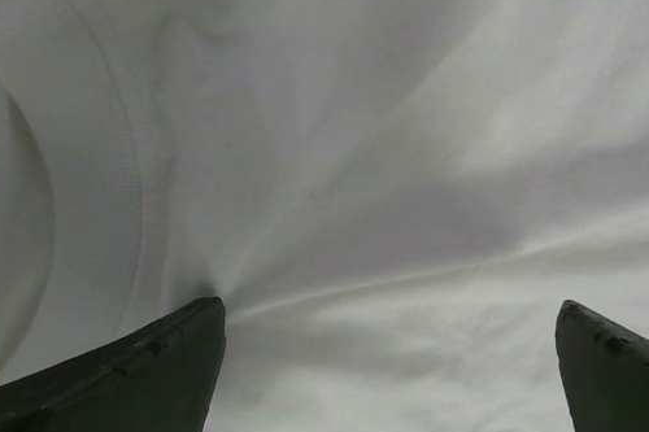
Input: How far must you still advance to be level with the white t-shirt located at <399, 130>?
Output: Approximately 38mm.
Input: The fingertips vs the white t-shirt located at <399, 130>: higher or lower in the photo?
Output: Lower.
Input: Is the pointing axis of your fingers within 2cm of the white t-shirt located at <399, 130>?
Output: Nope.
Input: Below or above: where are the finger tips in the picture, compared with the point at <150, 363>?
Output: Above.
